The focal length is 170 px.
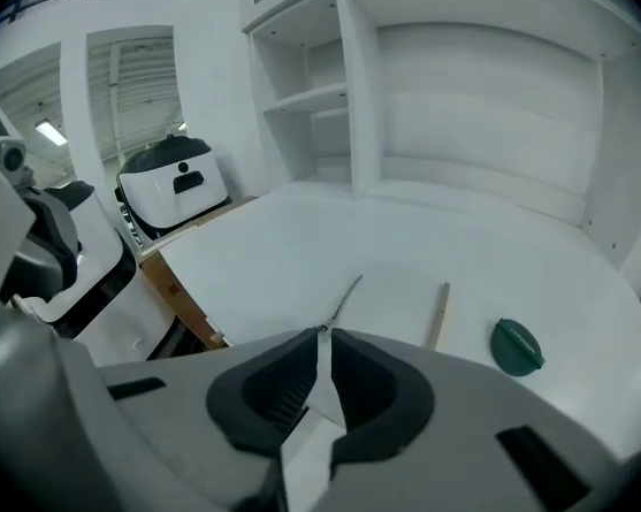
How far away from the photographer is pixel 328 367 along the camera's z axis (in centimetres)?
12.2

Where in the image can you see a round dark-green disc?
(514,346)

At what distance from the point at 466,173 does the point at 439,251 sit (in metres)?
0.375

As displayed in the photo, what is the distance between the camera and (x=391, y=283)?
0.182 metres

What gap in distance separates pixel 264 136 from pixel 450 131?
536 millimetres

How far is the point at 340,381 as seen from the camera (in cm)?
9.0

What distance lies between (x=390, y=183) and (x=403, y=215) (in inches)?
8.21

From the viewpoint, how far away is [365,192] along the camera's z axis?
15.87 inches

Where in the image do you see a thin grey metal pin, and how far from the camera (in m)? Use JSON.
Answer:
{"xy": [342, 298], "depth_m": 0.174}

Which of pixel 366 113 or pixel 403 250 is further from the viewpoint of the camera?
pixel 366 113

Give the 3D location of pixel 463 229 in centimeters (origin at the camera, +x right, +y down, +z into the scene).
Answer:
(24.7, -4.2, 25.0)

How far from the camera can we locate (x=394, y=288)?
176 millimetres

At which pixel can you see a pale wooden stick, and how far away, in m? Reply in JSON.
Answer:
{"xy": [440, 315], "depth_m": 0.141}

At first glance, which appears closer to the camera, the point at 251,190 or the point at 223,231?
the point at 223,231

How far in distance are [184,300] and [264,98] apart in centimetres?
78.0

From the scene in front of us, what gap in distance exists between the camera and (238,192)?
3.456 feet

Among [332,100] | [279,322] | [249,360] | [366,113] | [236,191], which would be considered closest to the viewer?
[249,360]

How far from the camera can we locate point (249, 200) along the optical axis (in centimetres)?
83.8

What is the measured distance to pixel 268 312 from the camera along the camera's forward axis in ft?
0.551

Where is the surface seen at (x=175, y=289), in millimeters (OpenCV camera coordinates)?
(-561, 138, 558)
